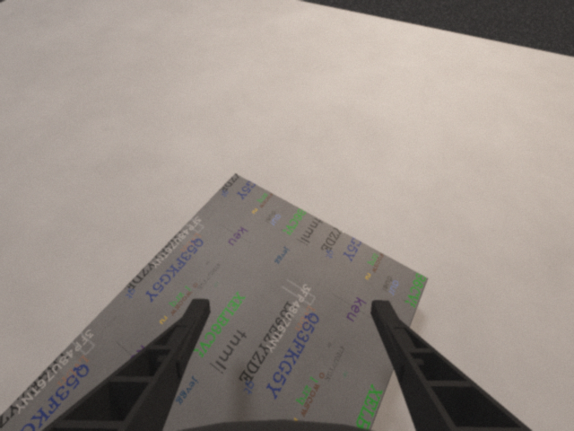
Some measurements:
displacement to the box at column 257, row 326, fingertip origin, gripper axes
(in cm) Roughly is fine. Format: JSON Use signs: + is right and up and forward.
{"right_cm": -2, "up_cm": -3, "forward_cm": 3}
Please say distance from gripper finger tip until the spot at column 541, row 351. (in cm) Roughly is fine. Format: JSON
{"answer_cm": 19}
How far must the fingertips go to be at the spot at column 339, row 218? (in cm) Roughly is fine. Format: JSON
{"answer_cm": 13}
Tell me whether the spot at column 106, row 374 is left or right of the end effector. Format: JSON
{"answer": "left"}
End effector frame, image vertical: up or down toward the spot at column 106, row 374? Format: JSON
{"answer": "down"}
